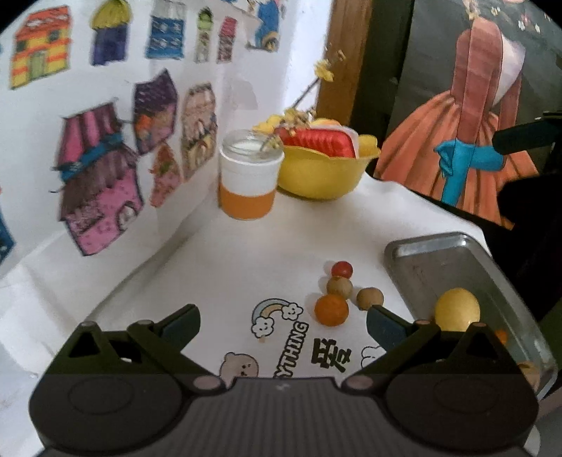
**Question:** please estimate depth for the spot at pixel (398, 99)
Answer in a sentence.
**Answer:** It's 587mm away.

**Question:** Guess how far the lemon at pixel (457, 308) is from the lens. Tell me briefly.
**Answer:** 218mm.

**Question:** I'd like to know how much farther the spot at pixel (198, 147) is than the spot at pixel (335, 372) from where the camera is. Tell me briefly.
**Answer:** 60mm.

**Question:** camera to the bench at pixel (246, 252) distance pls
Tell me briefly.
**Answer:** Around 307mm.

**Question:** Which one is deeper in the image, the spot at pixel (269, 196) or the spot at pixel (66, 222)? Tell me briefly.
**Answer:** Looks like the spot at pixel (269, 196).

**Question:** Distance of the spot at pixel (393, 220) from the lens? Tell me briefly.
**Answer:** Looks like 412mm.

